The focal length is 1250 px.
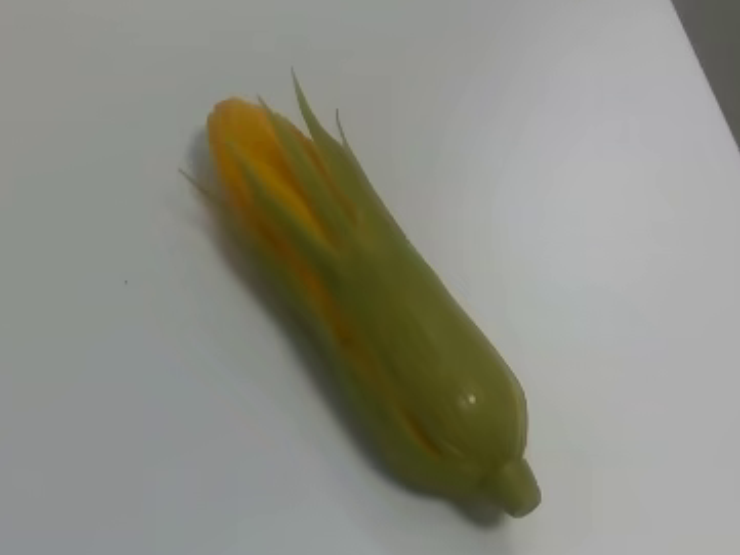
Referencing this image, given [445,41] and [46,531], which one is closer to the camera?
[46,531]

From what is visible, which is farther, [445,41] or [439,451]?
[445,41]

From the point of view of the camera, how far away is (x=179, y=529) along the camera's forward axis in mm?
408

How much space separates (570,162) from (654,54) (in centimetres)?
7.7

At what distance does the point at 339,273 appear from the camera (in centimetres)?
42.3

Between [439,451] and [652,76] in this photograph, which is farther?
[652,76]

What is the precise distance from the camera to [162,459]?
423 mm

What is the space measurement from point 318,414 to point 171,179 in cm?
12.9

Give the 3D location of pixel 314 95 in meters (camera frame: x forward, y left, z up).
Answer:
(0.539, 0.024, 0.079)

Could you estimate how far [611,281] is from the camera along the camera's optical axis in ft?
1.57

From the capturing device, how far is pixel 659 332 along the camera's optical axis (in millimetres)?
465

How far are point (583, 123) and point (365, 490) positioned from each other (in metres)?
0.20

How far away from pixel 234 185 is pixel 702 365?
7.11 inches

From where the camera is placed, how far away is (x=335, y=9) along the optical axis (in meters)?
0.57

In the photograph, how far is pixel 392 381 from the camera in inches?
15.83

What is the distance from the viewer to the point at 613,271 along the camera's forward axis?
1.585 feet

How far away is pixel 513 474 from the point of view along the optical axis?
0.39 meters

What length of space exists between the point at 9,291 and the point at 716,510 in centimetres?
26.4

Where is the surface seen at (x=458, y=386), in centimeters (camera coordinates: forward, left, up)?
(38.7, -2.7, -3.4)

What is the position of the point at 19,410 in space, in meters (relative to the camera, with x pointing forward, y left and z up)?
(0.434, 0.124, -0.047)

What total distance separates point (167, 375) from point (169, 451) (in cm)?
3.2
